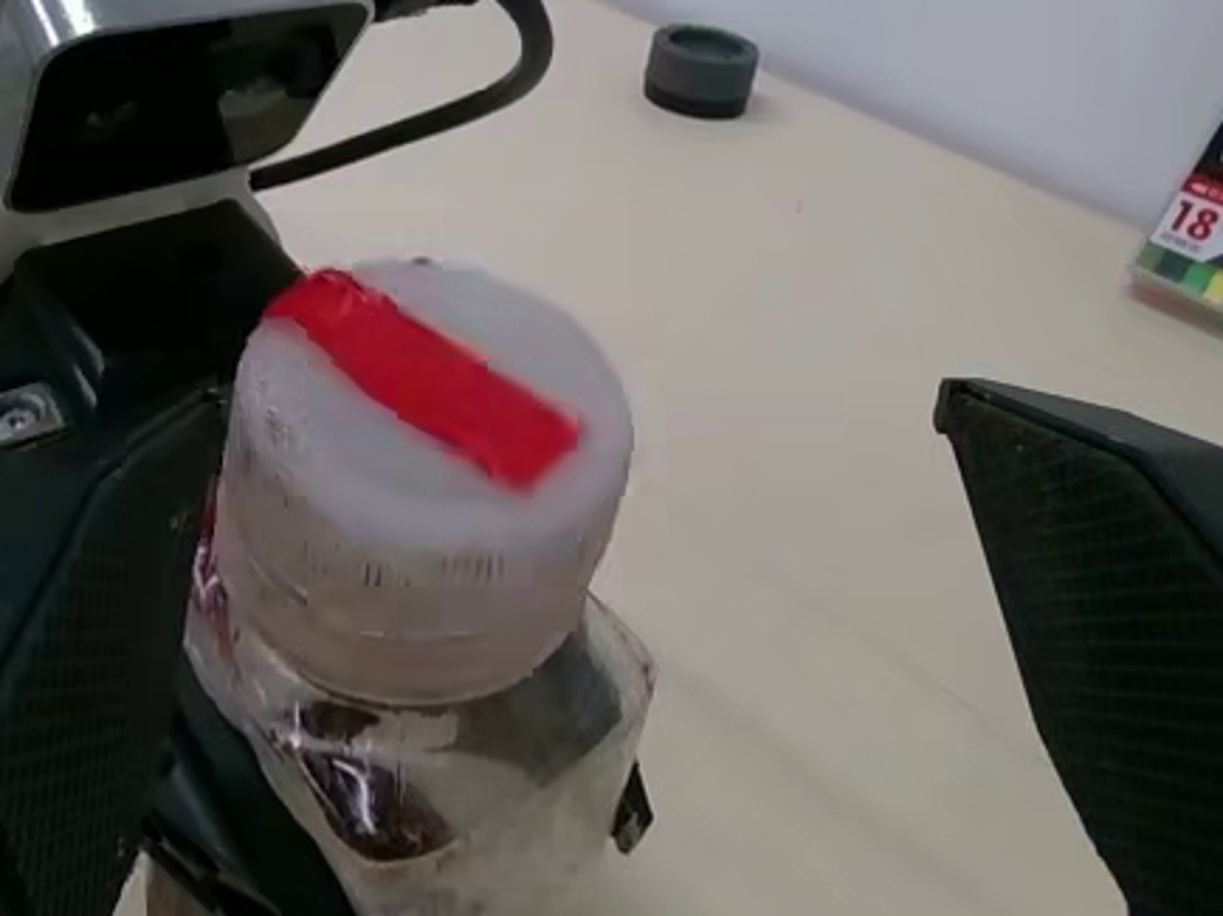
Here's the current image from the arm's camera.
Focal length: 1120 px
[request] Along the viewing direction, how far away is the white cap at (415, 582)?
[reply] 10.7 cm
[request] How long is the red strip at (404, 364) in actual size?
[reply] 3.5 cm
